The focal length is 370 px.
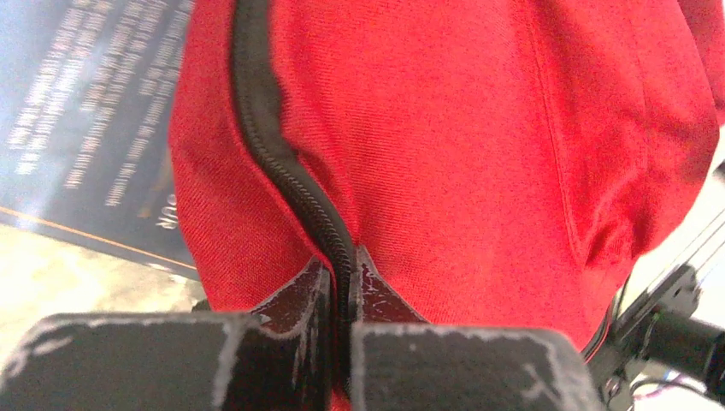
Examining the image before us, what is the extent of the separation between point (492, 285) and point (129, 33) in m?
0.203

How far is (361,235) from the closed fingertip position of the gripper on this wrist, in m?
0.009

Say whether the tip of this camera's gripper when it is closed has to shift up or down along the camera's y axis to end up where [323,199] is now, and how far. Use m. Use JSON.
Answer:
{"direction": "up", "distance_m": 0.020}

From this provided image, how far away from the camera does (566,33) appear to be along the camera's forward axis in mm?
184

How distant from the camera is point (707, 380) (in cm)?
36.3

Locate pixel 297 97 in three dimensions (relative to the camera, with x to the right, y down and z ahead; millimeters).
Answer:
(-21, -36, 122)

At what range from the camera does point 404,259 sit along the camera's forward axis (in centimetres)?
16.0

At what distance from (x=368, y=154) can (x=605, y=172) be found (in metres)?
0.151

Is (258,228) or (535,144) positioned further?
(535,144)

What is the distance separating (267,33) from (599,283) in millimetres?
249

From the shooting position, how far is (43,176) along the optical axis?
0.156 meters

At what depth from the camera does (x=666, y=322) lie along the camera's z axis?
40.1cm

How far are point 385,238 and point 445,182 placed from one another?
3.7 centimetres

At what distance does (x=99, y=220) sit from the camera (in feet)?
0.551

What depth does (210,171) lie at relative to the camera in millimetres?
120

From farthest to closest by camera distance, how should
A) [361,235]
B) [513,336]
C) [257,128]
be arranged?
[361,235] > [257,128] > [513,336]

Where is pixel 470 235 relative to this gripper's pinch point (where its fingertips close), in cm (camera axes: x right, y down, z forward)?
(5.7, -0.4, 2.3)

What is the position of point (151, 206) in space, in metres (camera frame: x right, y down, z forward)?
(-0.100, 0.000, 0.175)

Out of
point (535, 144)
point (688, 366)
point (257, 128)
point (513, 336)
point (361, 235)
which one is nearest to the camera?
point (513, 336)

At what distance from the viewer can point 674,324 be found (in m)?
0.396

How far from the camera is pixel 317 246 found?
12.1 cm

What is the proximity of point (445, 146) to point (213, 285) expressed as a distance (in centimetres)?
10.9

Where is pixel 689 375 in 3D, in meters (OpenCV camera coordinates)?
(0.338, 0.173, 0.377)

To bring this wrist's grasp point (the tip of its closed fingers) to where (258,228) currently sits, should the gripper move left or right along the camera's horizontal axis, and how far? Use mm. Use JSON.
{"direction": "left", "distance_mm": 28}

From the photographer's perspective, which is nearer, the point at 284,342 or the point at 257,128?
the point at 284,342

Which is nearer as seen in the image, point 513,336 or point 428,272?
point 513,336

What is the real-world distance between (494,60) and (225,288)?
15.1 cm
